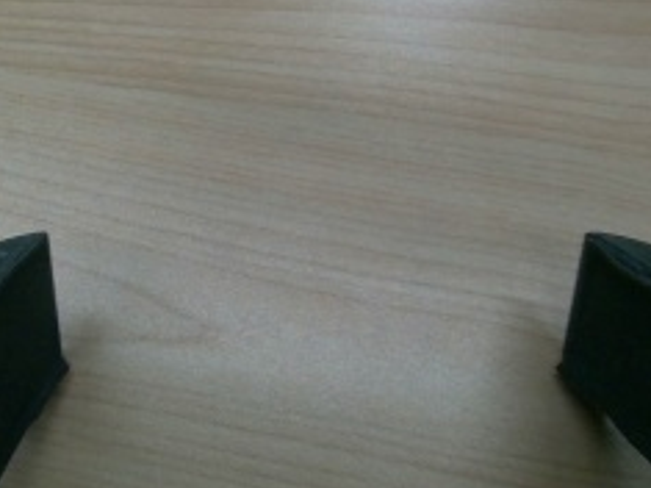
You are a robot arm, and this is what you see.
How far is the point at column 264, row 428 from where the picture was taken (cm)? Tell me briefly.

The point at column 264, row 428 sits about 9.7 cm away.

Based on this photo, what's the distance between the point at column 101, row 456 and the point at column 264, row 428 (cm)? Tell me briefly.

Somewhere around 2.6 cm.

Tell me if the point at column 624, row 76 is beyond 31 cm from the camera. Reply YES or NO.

NO.

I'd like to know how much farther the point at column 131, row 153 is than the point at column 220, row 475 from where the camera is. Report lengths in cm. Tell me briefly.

Something like 2.4 cm.

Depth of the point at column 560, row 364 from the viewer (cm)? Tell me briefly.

That's 10.6 cm.

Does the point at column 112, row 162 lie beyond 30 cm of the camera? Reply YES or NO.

NO.

